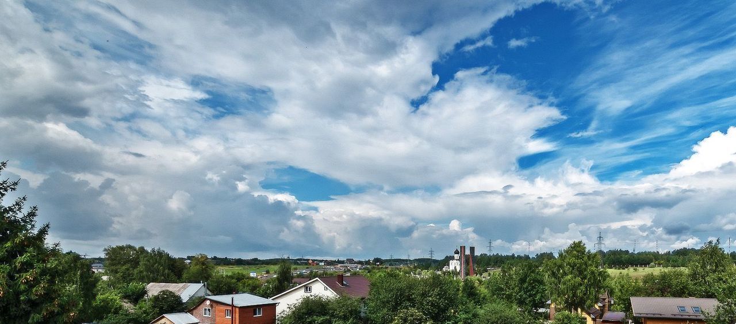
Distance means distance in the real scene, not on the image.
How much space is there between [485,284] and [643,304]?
1352 inches

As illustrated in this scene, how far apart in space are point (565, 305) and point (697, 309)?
11350mm

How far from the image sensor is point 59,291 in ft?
75.8

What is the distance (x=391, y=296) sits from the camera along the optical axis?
1812 inches

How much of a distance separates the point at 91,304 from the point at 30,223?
3498 cm

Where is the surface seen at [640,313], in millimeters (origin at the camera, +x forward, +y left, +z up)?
(43969, -25841, -14435)

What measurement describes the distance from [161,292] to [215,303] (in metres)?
12.8

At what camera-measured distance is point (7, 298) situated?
21500mm

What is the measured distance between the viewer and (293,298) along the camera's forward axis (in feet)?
194

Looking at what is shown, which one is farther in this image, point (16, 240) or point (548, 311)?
point (548, 311)

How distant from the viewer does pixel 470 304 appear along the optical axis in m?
49.9

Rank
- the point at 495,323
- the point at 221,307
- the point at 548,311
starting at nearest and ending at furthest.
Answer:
the point at 495,323, the point at 221,307, the point at 548,311

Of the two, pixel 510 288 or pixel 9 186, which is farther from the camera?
pixel 510 288

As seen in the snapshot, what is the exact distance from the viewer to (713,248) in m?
52.6

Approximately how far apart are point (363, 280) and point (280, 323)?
23927 millimetres

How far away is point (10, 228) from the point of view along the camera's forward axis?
22828mm

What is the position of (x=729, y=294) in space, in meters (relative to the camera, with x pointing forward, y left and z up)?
(34.31, -26.77, -9.82)

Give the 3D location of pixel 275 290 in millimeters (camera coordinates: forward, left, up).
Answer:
(77625, 15560, -21630)

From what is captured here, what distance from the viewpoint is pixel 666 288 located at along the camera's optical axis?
54.9m

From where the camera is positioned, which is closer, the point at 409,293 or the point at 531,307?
the point at 409,293

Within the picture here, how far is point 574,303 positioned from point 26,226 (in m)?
44.5

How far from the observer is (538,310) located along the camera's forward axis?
6075 cm

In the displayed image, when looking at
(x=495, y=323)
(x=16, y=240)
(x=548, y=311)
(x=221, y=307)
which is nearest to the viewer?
(x=16, y=240)
